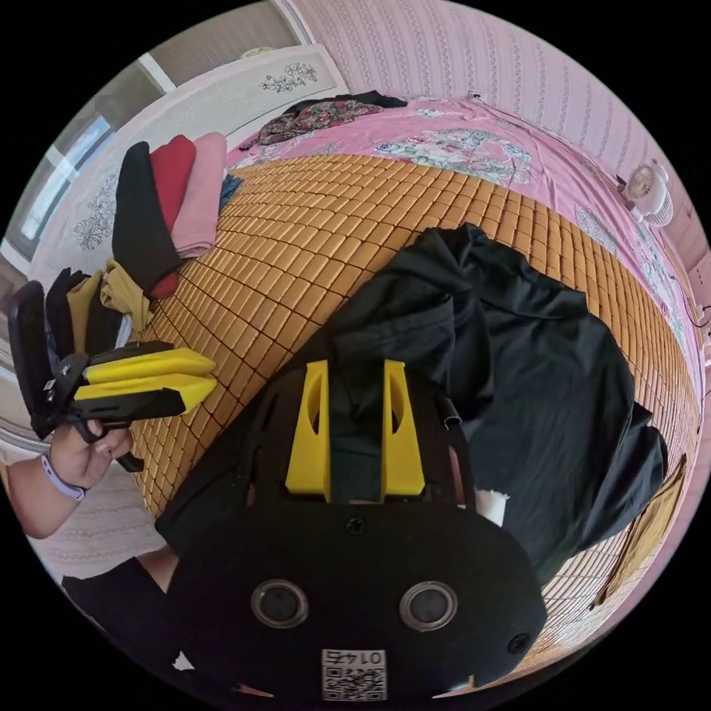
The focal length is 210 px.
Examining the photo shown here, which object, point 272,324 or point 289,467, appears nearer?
point 289,467

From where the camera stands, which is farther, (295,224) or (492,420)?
(295,224)

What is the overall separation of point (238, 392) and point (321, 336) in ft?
0.356

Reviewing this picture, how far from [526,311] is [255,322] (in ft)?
0.913

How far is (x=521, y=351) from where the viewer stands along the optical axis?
149 mm

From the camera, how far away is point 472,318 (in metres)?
0.159

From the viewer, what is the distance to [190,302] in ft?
0.828

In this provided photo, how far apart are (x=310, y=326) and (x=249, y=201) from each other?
0.342 metres

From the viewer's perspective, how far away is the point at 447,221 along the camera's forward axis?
0.203 meters

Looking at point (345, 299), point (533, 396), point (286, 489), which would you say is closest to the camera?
point (286, 489)

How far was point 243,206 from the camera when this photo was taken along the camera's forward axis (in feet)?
0.992

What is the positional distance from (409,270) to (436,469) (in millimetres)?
167

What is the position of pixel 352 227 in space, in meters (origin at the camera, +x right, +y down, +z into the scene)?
(-0.006, -0.164, 0.224)

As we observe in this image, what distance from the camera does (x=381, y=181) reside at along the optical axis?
0.807 feet

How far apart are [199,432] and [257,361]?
11.7cm

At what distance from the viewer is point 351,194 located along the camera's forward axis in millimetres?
246

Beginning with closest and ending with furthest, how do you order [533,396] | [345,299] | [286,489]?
[286,489] → [533,396] → [345,299]

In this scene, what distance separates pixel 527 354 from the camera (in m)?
0.147

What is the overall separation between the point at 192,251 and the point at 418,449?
16.42 inches

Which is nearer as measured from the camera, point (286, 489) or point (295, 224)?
point (286, 489)

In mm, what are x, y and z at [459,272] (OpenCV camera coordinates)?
(93, -82, 166)

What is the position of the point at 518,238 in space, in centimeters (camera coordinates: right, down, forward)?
(19.5, -14.9, 17.9)

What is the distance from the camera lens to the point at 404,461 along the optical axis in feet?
0.213
